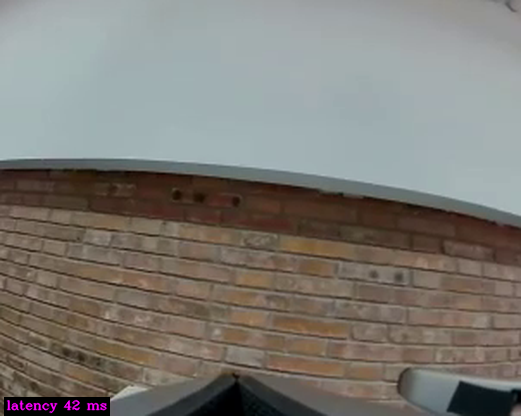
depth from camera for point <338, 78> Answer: 77.8 cm
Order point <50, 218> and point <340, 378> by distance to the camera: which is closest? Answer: Point <340, 378>
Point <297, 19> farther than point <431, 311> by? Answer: 13.3 cm
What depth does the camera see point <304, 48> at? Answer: 81.3 cm
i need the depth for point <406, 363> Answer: 67.3 cm
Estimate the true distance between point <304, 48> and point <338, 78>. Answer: 15.8 cm
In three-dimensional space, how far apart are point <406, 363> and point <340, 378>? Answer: 21.9 cm
